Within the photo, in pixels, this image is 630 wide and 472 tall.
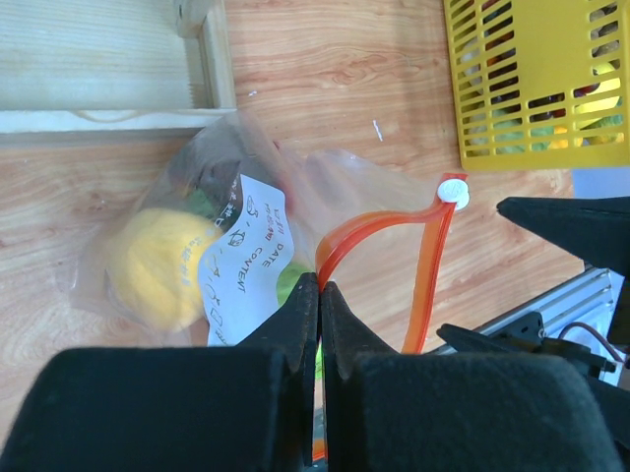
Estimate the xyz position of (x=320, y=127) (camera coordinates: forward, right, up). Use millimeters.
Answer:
(430, -1, 126)

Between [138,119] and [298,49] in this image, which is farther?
[298,49]

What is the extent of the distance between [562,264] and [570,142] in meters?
0.344

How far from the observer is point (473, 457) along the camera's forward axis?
29 mm

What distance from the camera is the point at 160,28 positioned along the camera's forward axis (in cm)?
35.0

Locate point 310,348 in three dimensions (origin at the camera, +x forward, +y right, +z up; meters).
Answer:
(0.085, -0.002, -0.024)

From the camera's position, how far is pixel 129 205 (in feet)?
1.135

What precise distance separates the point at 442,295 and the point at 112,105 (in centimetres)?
43.8

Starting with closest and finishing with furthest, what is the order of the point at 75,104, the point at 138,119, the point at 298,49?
1. the point at 138,119
2. the point at 75,104
3. the point at 298,49

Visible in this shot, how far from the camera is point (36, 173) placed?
1.032 ft

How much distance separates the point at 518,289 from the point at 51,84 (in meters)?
0.630

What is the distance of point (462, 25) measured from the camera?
0.480 m

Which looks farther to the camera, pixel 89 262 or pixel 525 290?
pixel 525 290

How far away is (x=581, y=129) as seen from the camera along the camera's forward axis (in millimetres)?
364

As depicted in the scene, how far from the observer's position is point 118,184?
0.342 metres

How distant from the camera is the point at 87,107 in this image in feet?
1.064

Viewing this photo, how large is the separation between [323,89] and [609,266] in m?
0.331
